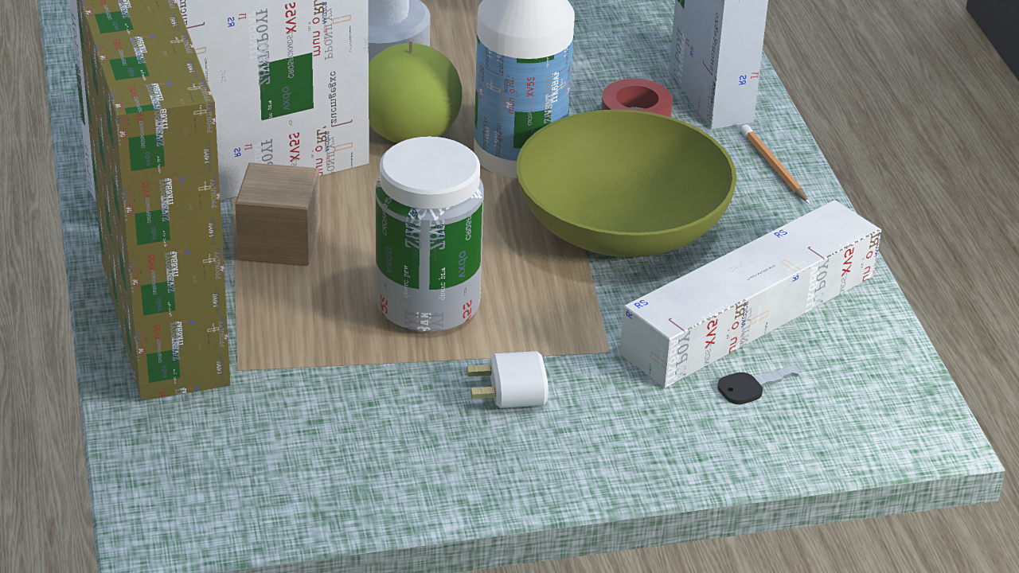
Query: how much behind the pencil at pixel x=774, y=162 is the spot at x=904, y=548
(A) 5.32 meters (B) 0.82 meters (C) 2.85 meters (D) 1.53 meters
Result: (B)
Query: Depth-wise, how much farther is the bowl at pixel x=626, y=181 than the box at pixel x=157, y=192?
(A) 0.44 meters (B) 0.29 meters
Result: (B)
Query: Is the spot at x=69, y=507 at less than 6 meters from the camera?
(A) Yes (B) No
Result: (A)
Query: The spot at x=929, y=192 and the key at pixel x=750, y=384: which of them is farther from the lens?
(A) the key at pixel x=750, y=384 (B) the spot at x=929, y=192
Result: (B)
